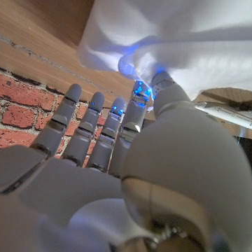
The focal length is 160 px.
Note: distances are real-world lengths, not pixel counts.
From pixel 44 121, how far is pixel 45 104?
0.175 feet

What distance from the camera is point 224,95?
210 millimetres

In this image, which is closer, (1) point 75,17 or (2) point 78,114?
(1) point 75,17

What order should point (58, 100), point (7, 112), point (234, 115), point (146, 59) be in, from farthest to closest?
point (58, 100)
point (7, 112)
point (234, 115)
point (146, 59)

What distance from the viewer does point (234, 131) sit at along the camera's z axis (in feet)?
1.44

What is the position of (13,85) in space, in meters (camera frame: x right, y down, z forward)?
(-0.328, -0.110, 0.421)

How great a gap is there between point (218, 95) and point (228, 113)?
0.087 feet

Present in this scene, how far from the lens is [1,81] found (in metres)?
0.40

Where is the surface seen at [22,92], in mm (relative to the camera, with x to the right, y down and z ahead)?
(-316, -93, 441)

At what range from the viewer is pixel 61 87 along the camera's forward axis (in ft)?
1.48

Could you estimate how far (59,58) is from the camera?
214 mm

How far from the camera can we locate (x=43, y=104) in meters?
0.50

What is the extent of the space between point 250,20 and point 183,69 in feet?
0.13

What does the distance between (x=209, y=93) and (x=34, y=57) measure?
257 millimetres

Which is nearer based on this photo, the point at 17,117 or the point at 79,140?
the point at 79,140

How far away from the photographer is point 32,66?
0.959 ft

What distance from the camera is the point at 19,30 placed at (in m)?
0.16
